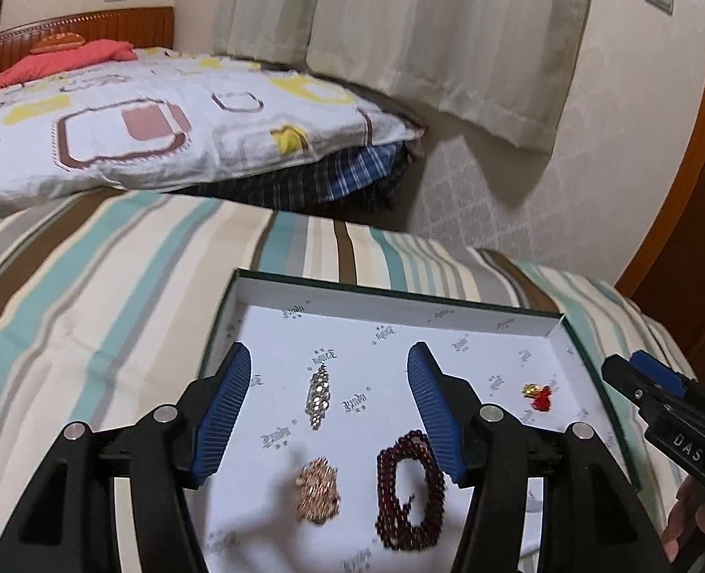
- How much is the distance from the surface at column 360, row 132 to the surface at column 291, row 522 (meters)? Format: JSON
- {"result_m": 0.780}
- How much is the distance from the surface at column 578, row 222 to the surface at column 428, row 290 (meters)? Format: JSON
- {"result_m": 0.675}
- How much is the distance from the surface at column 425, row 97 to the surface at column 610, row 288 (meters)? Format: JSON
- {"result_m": 0.662}
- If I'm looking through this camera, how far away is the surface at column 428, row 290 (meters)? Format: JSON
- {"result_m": 0.326}
